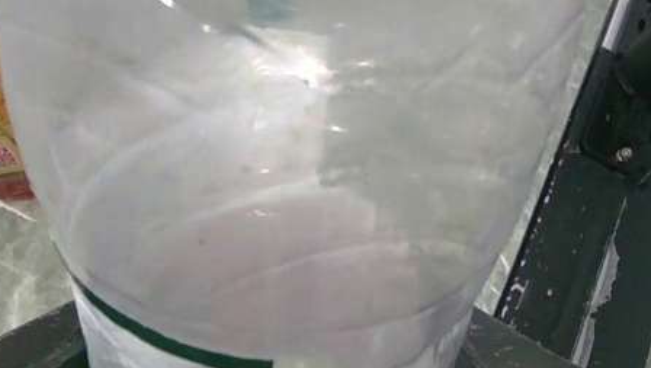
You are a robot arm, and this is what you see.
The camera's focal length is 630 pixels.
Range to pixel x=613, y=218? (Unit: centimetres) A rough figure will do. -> 52 cm
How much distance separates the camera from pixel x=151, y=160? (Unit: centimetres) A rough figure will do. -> 7 cm
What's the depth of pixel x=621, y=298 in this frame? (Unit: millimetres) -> 494 mm
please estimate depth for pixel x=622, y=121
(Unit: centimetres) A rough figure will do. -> 55 cm
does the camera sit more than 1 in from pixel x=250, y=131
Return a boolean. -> true
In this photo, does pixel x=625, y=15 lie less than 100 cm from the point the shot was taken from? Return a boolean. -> true
